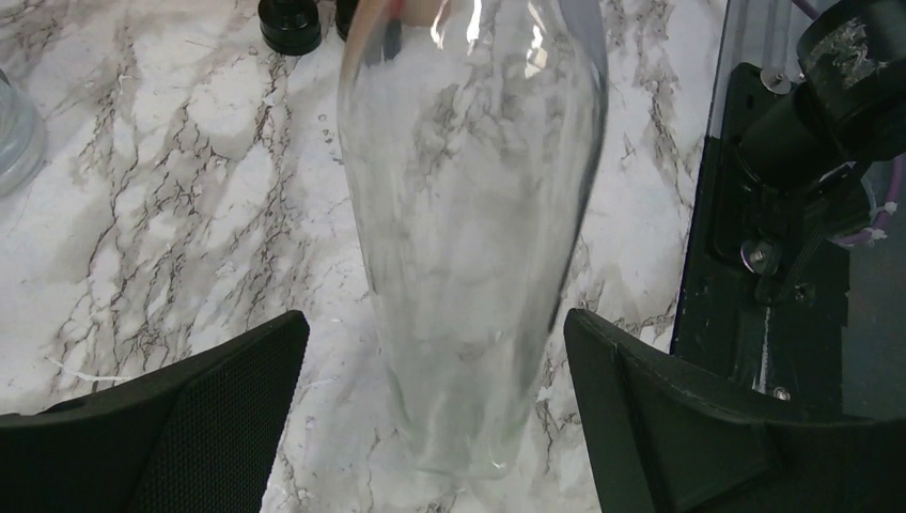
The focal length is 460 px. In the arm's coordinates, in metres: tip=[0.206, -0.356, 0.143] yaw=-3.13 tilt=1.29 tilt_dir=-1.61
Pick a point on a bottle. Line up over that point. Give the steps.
Bottle: pixel (24, 138)
Going straight down, the gripper lands at: (404, 383)
Offset right in the image ~ -0.222 m
Offset up in the image ~ 0.128 m
Image right, in the arm's axes = (cos(yaw), sin(yaw)) = (cos(-3.13), sin(-3.13)) = (-1.000, -0.012)
Image up, in the arm's axes = (-sin(yaw), cos(yaw)) = (0.012, -1.000)
Move = offset right * image right + offset up * image up = -0.222 * (-1.000, -0.012) + 0.128 * (0.012, -1.000) = (0.224, -0.125) m
Target = tip + move = (0.206, -0.356) + (0.224, -0.125) = (0.430, -0.481) m
Distance to move = sqrt(0.224**2 + (-0.125)**2) = 0.257 m
Lined up already (within 0.02 m)? 0.257 >= 0.02, so no
